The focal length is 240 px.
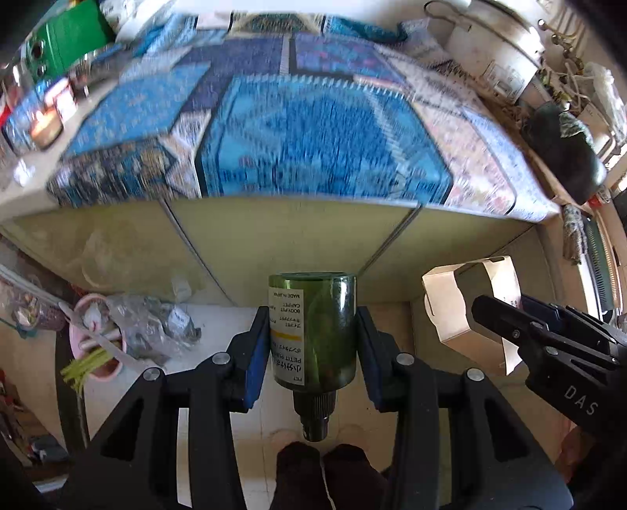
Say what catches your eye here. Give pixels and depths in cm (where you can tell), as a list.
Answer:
- green bottle [313,333]: 9.2 cm
- pink bin [93,337]
- blurred blue cloth [313,130]: 22.2 cm
- cabinet [274,239]: 40.8 cm
- brown box [458,310]

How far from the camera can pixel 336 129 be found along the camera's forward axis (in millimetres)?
229

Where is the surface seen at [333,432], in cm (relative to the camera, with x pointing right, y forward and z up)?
(7.2, 72.8, -67.6)

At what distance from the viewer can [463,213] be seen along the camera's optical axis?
355 mm

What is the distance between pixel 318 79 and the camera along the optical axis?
281 millimetres

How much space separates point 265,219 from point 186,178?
0.145 metres

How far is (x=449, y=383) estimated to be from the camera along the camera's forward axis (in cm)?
6.4

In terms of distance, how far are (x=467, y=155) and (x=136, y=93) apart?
500 mm

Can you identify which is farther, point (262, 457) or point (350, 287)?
point (262, 457)

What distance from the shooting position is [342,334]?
0.314ft

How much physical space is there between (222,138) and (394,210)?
25.8 centimetres

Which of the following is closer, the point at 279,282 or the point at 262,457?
the point at 279,282

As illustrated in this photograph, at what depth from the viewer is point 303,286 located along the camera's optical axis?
9.3 centimetres

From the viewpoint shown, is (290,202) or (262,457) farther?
(262,457)

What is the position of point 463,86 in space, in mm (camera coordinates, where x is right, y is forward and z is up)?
(371, 406, 416)

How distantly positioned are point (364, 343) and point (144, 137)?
0.280 m

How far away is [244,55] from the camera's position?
0.308 metres

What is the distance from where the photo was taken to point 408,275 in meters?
0.630
